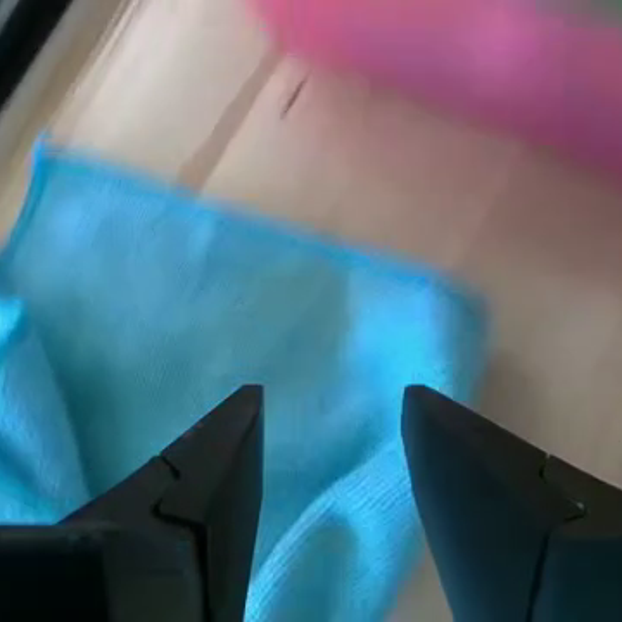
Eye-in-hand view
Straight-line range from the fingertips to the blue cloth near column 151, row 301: 10 centimeters.
